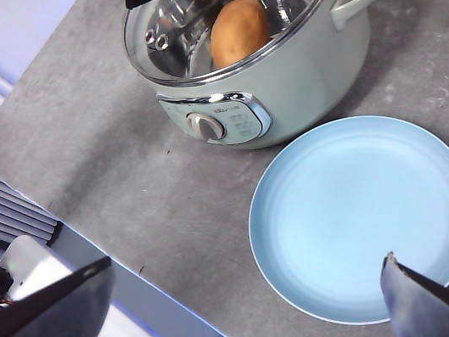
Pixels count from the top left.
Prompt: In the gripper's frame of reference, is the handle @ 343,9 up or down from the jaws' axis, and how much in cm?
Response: 9.9cm up

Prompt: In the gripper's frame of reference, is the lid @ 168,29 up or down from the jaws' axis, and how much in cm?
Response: 8.9cm up

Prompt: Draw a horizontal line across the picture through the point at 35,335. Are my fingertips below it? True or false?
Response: False

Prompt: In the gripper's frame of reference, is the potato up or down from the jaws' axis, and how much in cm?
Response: 8.4cm up

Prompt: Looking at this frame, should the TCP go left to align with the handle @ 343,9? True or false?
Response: False

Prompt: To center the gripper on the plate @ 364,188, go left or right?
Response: Right

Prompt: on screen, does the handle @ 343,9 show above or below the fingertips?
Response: Above

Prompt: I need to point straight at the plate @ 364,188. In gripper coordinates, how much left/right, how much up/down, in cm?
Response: 11.3cm right; 5.8cm down

